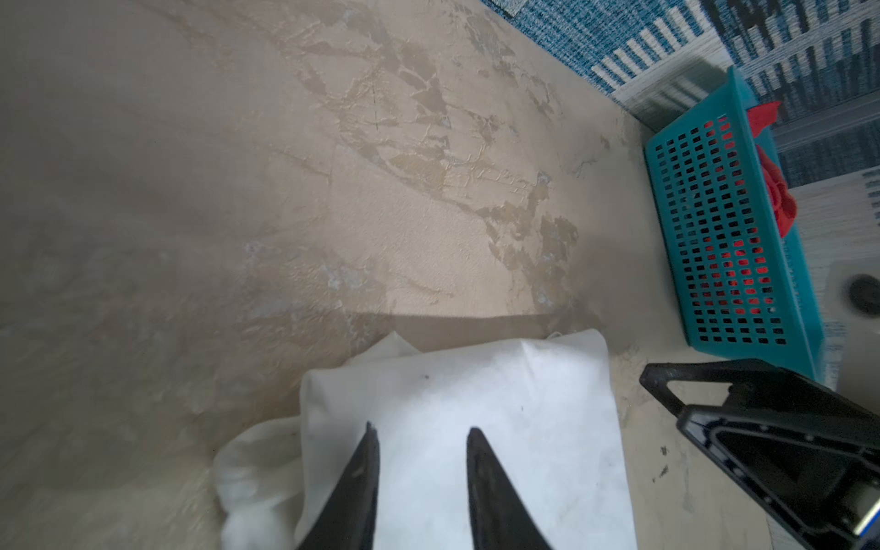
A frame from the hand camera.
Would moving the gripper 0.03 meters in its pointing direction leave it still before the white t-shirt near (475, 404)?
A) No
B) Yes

B

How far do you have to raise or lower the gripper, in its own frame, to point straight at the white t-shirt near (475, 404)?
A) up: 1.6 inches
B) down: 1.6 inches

B

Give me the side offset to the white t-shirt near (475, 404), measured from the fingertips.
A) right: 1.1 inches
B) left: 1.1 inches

A

